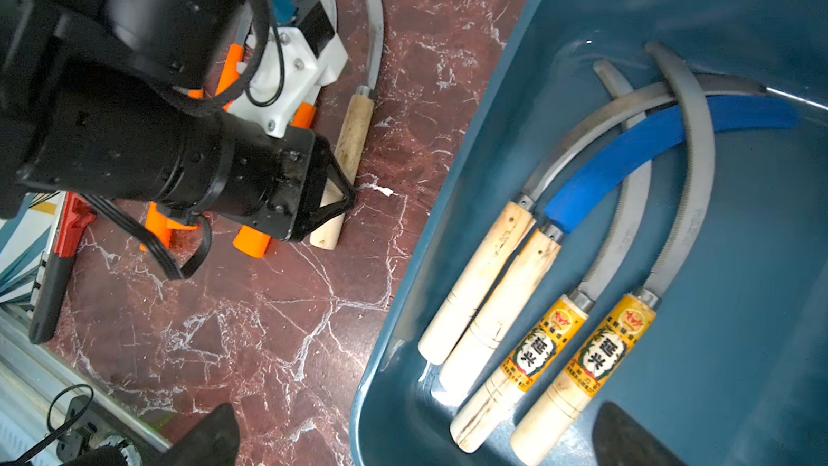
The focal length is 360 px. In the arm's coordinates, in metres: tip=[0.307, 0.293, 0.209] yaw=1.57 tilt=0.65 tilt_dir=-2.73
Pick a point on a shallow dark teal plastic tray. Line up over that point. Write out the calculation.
Shallow dark teal plastic tray: at (775, 378)
Going straight down, the gripper lands at: (483, 324)
Error right in the image ≈ 0.178 m
Error up in the image ≈ -0.024 m
Image right, in the arm's axes = (cos(yaw), sin(yaw)) = (cos(1.57), sin(1.57)) = (0.001, 1.000)
Image up, in the arm's axes = (-sin(yaw), cos(yaw)) = (-1.000, 0.001)
Move = error right · image right + error up · image up = 0.178 · (0.001, 1.000) + (-0.024) · (-1.000, 0.001) = (0.024, 0.178) m
Goal = tip + move = (0.307, 0.293) + (0.024, 0.178) = (0.331, 0.471) m
Distance to move = √(0.024² + 0.178²) = 0.180 m
Lined up to begin with (within 0.02 m)? 0.180 ≥ 0.02, so no
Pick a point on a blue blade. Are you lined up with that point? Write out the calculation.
Blue blade: at (659, 133)
Going straight down, the gripper lands at: (483, 324)
Error right in the image ≈ 0.120 m
Error up in the image ≈ 0.123 m
Image right, in the arm's axes = (cos(yaw), sin(yaw)) = (cos(1.57), sin(1.57)) = (0.001, 1.000)
Image up, in the arm's axes = (-sin(yaw), cos(yaw)) = (-1.000, 0.001)
Move = error right · image right + error up · image up = 0.120 · (0.001, 1.000) + 0.123 · (-1.000, 0.001) = (-0.123, 0.120) m
Goal = tip + move = (0.307, 0.293) + (-0.123, 0.120) = (0.184, 0.413) m
Distance to move = √((-0.123)² + 0.120²) = 0.172 m
Lined up (within 0.02 m)? 0.172 ≥ 0.02, so no
